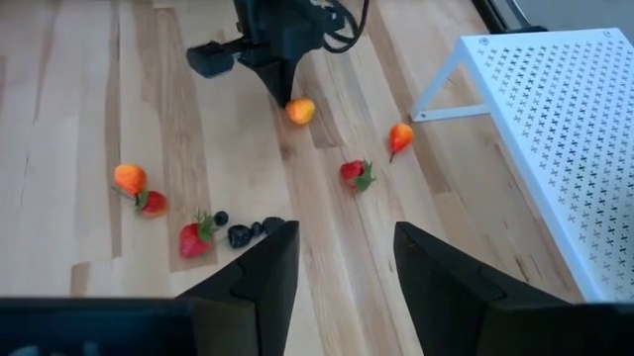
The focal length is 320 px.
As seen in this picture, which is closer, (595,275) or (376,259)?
(595,275)

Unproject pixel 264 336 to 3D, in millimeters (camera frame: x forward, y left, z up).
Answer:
(65, 10, -32)

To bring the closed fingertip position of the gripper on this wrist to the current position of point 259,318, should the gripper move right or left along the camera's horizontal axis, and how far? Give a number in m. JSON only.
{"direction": "left", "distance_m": 0.021}

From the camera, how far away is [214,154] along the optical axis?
37.5cm

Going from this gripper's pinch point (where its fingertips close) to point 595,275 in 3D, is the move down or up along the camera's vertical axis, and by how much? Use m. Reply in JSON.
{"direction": "down", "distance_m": 0.054}

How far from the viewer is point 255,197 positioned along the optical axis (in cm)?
36.3

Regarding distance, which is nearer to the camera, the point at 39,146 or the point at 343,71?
the point at 39,146

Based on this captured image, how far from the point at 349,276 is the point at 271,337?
28.7 centimetres

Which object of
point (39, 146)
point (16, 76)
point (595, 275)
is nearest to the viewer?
point (595, 275)

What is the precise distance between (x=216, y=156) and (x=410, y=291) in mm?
323

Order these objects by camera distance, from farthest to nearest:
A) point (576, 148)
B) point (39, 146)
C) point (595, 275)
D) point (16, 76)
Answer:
point (16, 76) > point (39, 146) > point (576, 148) > point (595, 275)

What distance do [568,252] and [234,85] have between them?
0.39 meters

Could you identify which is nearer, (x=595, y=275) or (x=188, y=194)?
(x=595, y=275)

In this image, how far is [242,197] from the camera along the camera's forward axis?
36.0 centimetres

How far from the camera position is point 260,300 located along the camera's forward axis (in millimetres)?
60

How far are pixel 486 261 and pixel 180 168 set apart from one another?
1.219ft

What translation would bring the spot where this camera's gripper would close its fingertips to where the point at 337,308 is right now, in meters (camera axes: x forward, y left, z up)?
(0.221, -0.011, -0.114)

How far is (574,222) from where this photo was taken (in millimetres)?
255

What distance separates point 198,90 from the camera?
0.41 metres

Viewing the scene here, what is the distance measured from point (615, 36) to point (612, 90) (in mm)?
92

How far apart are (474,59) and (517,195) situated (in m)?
0.21

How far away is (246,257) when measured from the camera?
0.08m

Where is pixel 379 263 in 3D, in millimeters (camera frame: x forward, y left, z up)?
(356, -70, -93)

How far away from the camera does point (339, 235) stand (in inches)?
14.21

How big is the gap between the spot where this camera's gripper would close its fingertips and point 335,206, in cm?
26.6

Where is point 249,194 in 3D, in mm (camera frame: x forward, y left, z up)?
(362, 76, -17)

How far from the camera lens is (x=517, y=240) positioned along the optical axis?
39.6 centimetres
